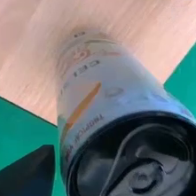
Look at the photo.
farther item, the tall slim can at (116, 140) vs the surface at (147, 66): The surface at (147, 66).
camera range to the surface at (129, 125): 3.7 inches.
extra depth of the surface at (31, 139) over the surface at (121, 84): 7.8 inches.
depth reading for the surface at (26, 35): 8.9 inches.
camera-to-surface at (20, 73) distance: 9.3 inches.
lens-to-surface at (94, 31) distance: 9.1 inches.
3D dist the tall slim can at (116, 140) to the surface at (31, 139): 9.0 inches.
